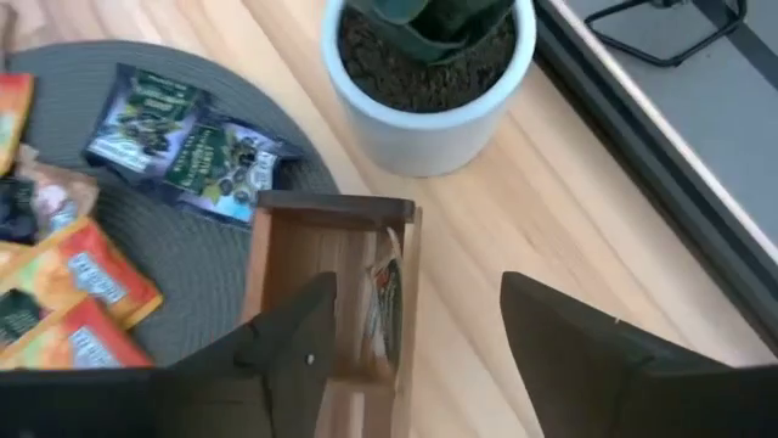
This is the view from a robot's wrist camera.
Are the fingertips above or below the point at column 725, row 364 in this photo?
Above.
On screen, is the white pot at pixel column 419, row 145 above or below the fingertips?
Above.
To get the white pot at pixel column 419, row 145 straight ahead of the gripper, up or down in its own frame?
Up.
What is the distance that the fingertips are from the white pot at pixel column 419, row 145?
About 9.8 cm.
